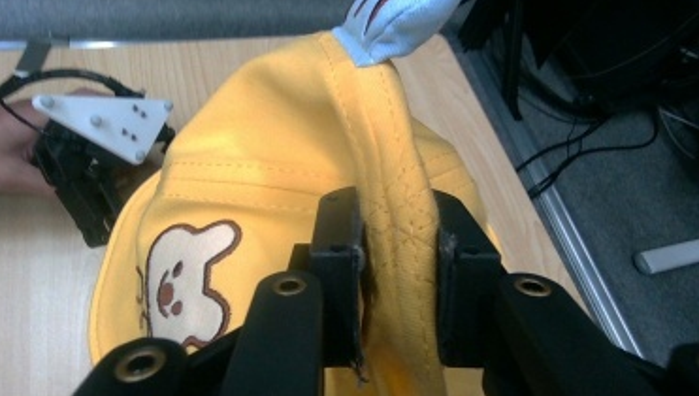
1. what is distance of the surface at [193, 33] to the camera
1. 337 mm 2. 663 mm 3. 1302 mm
3
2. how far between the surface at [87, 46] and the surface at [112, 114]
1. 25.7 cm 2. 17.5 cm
1
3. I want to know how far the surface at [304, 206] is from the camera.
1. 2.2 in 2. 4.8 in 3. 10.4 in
2
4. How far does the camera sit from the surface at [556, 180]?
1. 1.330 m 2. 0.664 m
1
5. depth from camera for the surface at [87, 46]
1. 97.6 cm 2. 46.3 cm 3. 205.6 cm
2
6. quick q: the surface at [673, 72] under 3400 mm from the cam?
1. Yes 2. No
1
